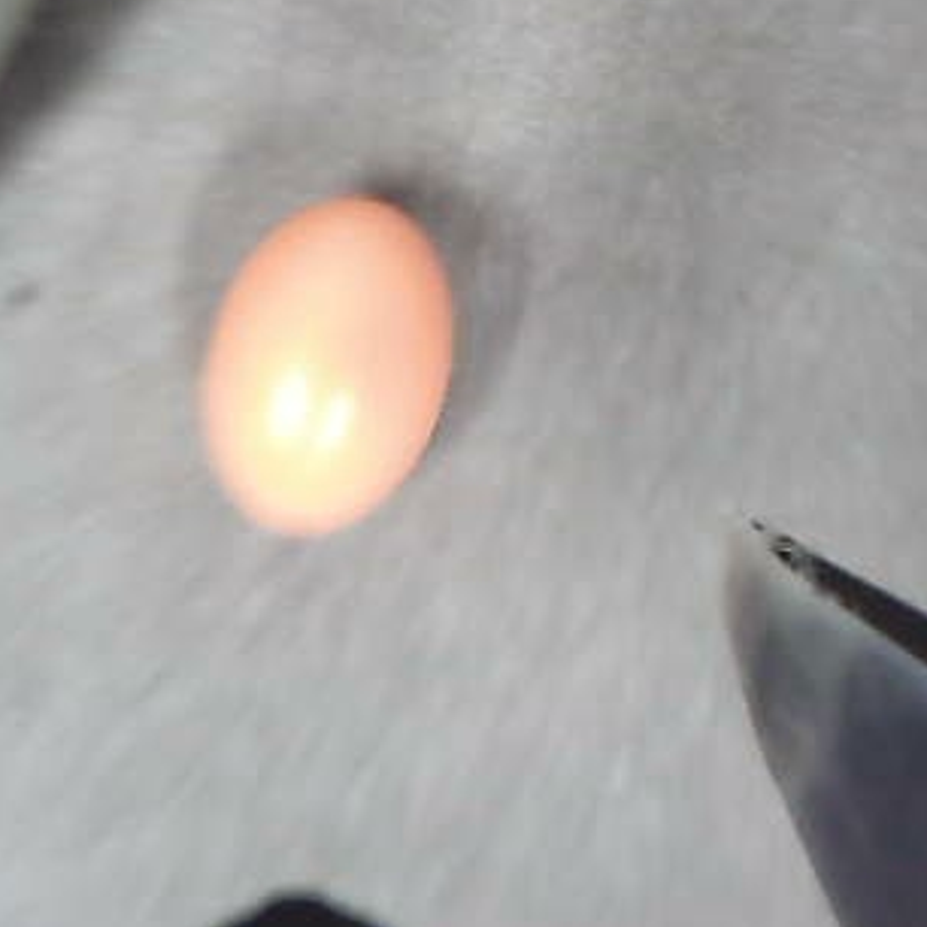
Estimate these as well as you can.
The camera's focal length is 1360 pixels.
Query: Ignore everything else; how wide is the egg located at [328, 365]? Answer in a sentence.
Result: To fit around the egg located at [328, 365], the fingers should spread 1.6 in.
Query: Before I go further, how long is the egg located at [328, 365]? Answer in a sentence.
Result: Based on the photo, the length of the egg located at [328, 365] is estimated at 2.4 in.
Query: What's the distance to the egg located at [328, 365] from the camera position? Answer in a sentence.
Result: The range from the camera to the egg located at [328, 365] is 9.1 in.
